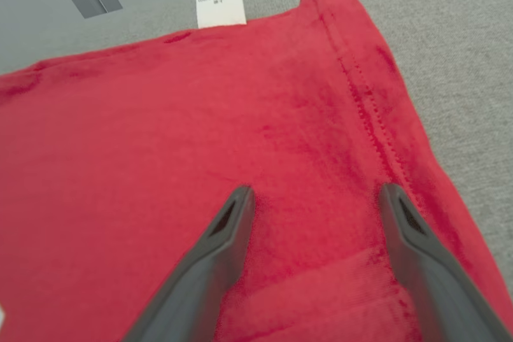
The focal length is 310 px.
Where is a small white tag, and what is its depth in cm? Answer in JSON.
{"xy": [221, 12], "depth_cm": 17.3}
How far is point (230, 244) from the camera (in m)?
0.083
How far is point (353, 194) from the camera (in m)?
0.104
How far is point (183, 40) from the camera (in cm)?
17.3
